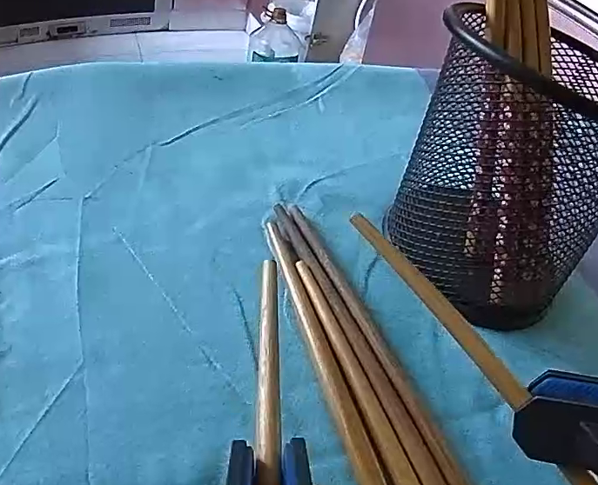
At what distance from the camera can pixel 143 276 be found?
175 millimetres

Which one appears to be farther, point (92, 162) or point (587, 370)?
point (92, 162)

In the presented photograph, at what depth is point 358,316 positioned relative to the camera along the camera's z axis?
6.19 inches

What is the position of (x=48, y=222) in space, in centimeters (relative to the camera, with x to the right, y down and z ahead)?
(-9.3, -1.0, 18.6)

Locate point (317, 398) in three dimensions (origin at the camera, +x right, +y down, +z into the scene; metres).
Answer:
(0.005, 0.043, 0.144)

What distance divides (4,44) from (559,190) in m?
2.420

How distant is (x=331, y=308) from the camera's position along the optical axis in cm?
15.8

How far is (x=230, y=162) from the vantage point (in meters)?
0.232

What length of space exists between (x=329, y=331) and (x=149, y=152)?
0.126 m

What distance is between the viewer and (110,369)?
14.6 centimetres

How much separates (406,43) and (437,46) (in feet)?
0.435

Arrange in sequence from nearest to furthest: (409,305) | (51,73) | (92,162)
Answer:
(409,305)
(92,162)
(51,73)

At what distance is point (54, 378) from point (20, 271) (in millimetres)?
47

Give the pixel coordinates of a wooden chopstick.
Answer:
[269, 349]

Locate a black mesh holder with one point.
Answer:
[520,210]

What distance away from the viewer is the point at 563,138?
13.3 centimetres

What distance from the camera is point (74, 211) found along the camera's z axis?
0.193 m

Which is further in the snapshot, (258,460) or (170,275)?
(170,275)

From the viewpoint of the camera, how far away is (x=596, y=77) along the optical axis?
0.576ft
